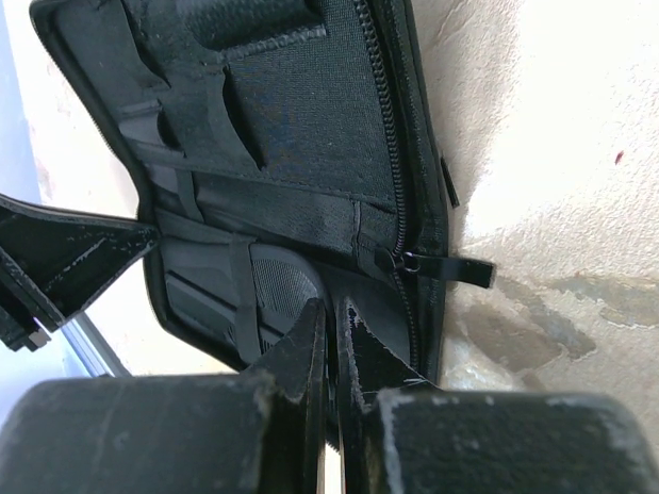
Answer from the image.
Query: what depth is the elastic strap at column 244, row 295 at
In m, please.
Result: 0.223 m.
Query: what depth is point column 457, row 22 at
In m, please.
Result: 0.119 m.
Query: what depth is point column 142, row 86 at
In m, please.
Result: 0.196 m.
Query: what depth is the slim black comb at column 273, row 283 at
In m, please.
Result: 0.204 m.
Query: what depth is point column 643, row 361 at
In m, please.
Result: 0.108 m.
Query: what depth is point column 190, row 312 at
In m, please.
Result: 0.277 m.
